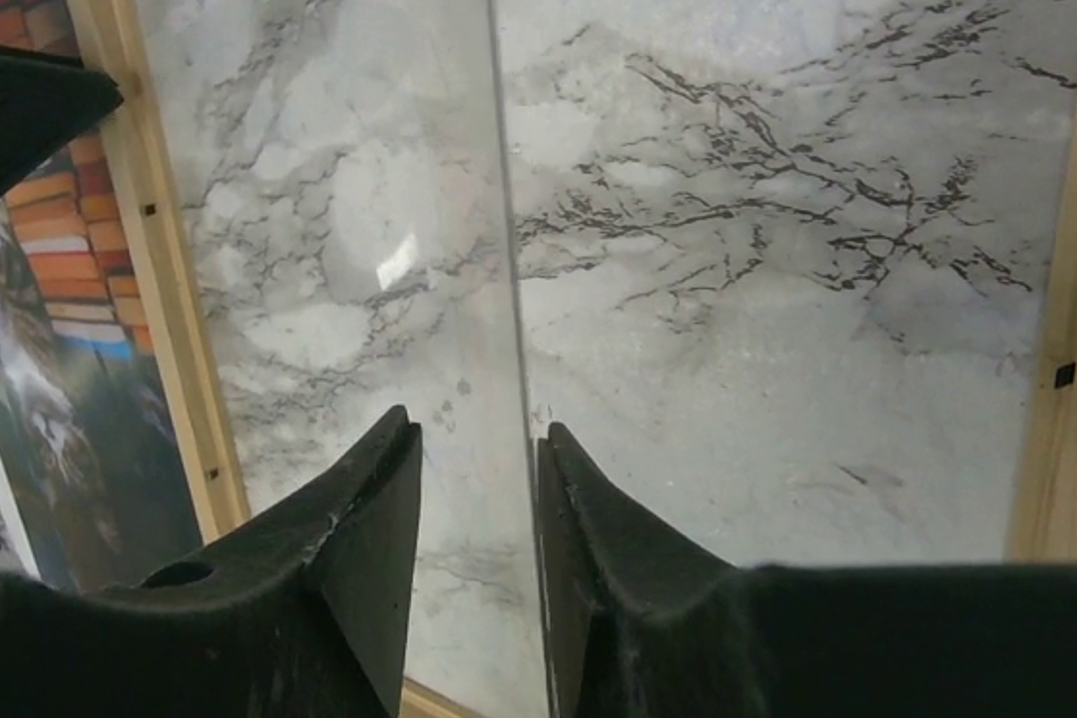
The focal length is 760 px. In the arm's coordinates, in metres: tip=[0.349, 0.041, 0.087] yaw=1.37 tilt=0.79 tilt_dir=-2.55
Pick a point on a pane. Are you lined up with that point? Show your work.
Pane: pixel (790, 87)
Going straight down, the gripper lands at: (644, 335)
Offset right in the image ≈ 0.033 m
Offset up in the image ≈ 0.064 m
Image right, in the arm's axes = (cos(yaw), sin(yaw)) = (cos(1.37), sin(1.37)) = (0.199, 0.980)
Image up, in the arm's axes = (-sin(yaw), cos(yaw)) = (-0.980, 0.199)
Move = offset right · image right + offset up · image up = 0.033 · (0.199, 0.980) + 0.064 · (-0.980, 0.199) = (-0.056, 0.045) m
New position = tip + move = (0.349, 0.041) + (-0.056, 0.045) = (0.293, 0.086) m
Distance to move = √((-0.056)² + 0.045²) = 0.072 m
Lined up (within 0.02 m)? 0.072 ≥ 0.02, so no
